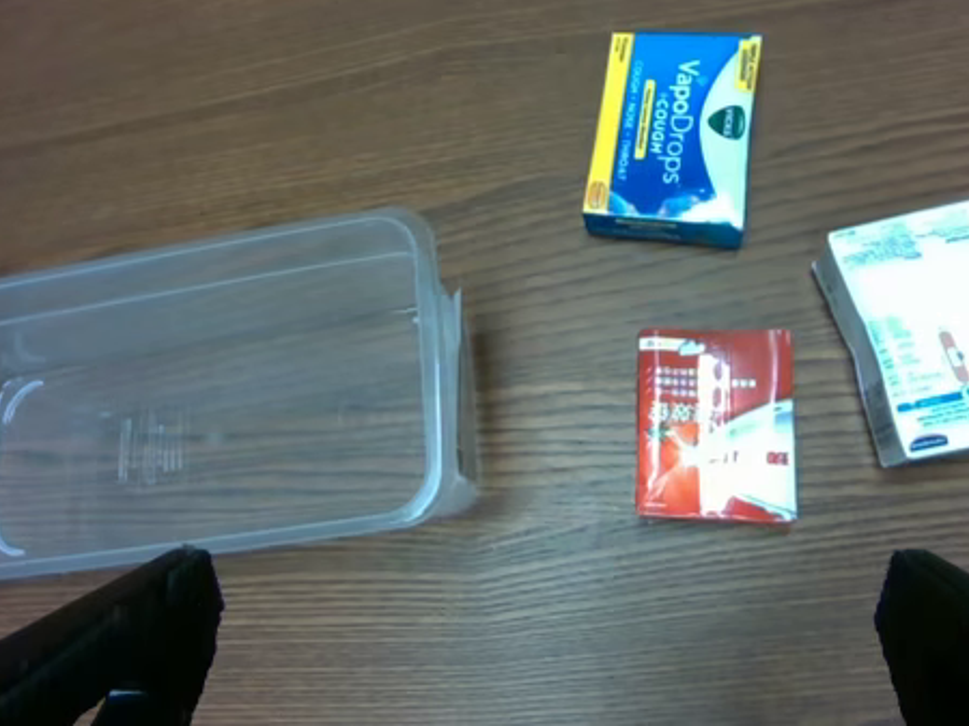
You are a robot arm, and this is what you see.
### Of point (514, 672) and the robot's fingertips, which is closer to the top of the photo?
The robot's fingertips are closer to the top edge than point (514, 672).

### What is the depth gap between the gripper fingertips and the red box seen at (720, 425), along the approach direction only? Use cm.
Approximately 19.9 centimetres.

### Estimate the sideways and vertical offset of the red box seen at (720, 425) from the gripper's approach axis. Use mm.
Move 81 millimetres to the right and 97 millimetres down.

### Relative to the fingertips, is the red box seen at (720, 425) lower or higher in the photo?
The red box seen at (720, 425) is higher in the photo.

